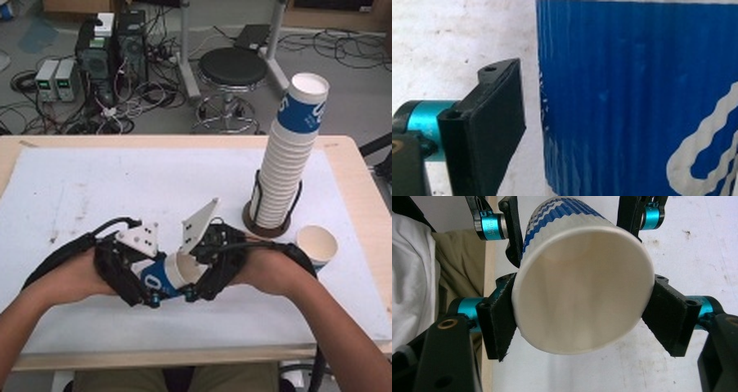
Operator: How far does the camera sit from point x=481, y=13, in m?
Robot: Depth: 0.22 meters.
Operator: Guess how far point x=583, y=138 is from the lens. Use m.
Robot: 0.07 meters from the camera.
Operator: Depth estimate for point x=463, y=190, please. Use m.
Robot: Depth: 0.08 meters.
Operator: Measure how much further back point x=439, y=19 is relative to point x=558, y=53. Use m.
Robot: Approximately 0.16 meters.
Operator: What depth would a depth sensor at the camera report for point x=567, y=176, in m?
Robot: 0.08 meters.
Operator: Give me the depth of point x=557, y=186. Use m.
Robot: 0.08 meters from the camera.
